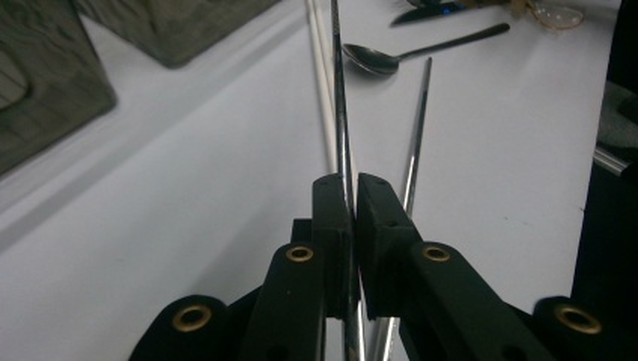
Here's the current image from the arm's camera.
Q1. Please tell me the depth of the surface at (136, 313) as seen from the camera. Give it in inches.
A1. roughly 5.4in

Q2. How far away from the viewer does the surface at (429, 26) sit? Give it in inches.
A2. roughly 10.9in

Q3. depth from camera for the surface at (608, 53)
Give it in inches.
A3. roughly 11.9in

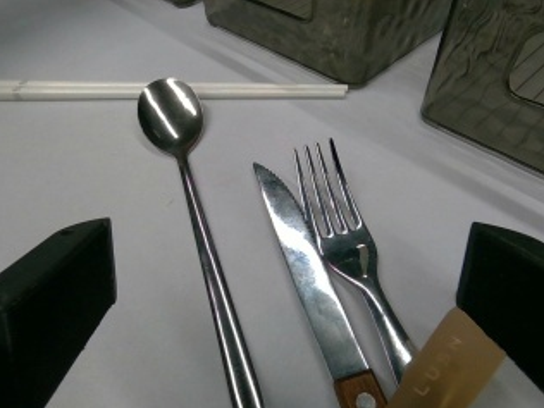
Q4. Please tell me the depth of the surface at (358, 293) as seen from the camera. Give it in inches.
A4. roughly 5.7in

Q5. How far away from the viewer does the surface at (197, 222) sit? Give it in inches.
A5. roughly 6.6in

Q6. depth from camera for the spoon at pixel (171, 117)
Give it in inches.
A6. roughly 8.0in

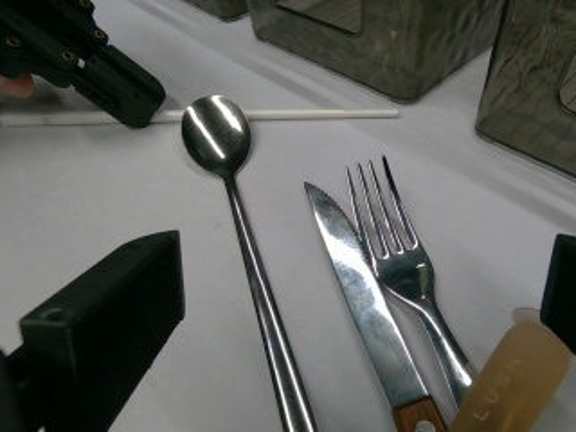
Q7. Please tell me the depth of the knife at pixel (355, 270) as seen from the camera. Give it in inches.
A7. roughly 6.0in

Q8. How far away from the viewer does the fork at pixel (391, 243) sit? Give it in inches.
A8. roughly 6.3in

Q9. depth from camera for the amber handle marked LUSH at pixel (504, 382)
Give it in inches.
A9. roughly 3.9in

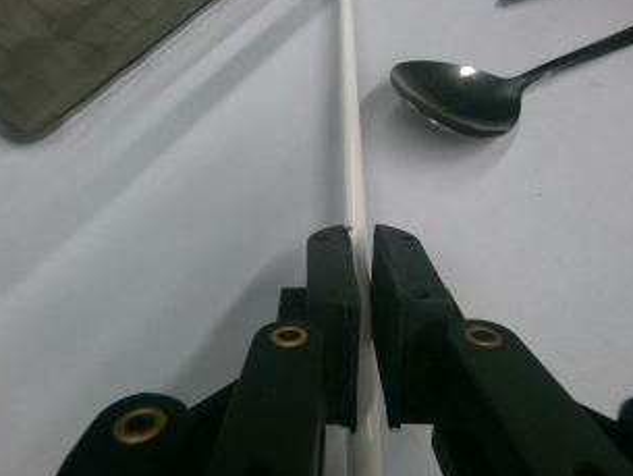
Q10. Please tell me the depth of the thin white stick at pixel (351, 173) as seen from the camera. Give it in inches.
A10. roughly 5.3in

Q11. How far away from the viewer does the dark spoon at pixel (459, 94) sit? Give it in inches.
A11. roughly 5.4in

Q12. depth from camera for the surface at (291, 310)
Give it in inches.
A12. roughly 3.3in

